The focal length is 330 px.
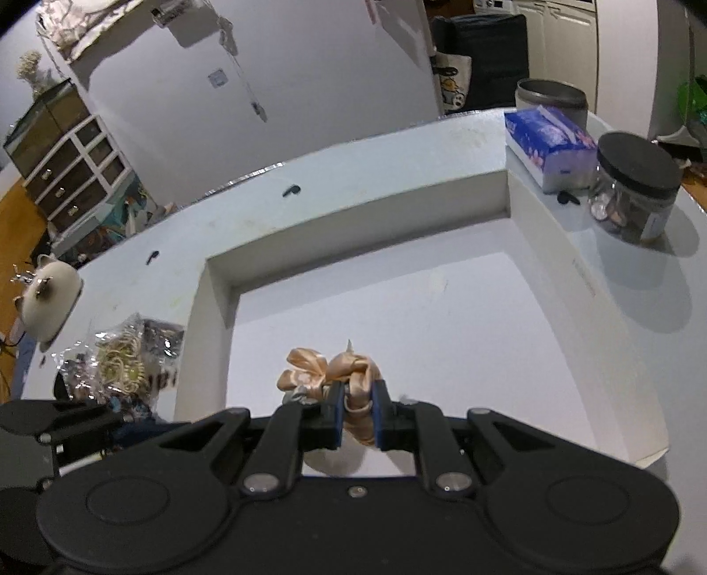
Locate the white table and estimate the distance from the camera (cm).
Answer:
(398,146), 43.3 cm

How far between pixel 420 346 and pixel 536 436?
0.180m

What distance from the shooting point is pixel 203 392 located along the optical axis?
25.4 cm

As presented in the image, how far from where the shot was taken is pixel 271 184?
0.466 m

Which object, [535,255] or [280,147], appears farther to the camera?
[280,147]

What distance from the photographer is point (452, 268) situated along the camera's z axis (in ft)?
0.928

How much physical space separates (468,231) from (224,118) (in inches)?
39.76

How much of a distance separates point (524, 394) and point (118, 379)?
38.4 cm

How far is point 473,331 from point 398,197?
0.453 feet

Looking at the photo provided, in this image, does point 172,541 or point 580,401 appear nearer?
point 172,541

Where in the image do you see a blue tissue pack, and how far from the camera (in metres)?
[548, 142], 0.274 metres

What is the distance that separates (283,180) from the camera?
46.2cm

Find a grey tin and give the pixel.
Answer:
[553,95]

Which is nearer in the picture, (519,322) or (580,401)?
(580,401)

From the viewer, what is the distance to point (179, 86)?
2.567 ft

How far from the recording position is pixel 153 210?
108.9cm

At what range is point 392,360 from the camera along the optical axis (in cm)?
24.9

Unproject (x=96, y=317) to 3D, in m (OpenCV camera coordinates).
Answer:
(-0.445, 0.017, 0.423)

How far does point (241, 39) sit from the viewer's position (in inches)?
27.81

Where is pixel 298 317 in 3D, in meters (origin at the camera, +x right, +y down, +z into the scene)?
(-0.057, 0.010, 0.298)

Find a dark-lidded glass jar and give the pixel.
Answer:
(632, 186)
